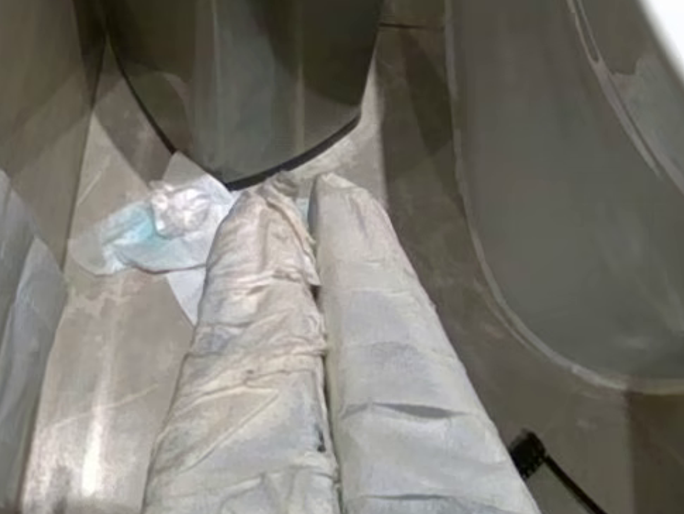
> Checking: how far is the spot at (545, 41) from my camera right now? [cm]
Close to 52.4 cm.
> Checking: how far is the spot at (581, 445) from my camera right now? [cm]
Close to 74.9 cm.
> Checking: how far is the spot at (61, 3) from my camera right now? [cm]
Close to 72.0 cm.
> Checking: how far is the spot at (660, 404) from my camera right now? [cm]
Close to 76.9 cm.
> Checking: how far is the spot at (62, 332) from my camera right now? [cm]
Close to 77.2 cm.
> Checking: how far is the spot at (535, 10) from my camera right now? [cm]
Close to 53.4 cm.
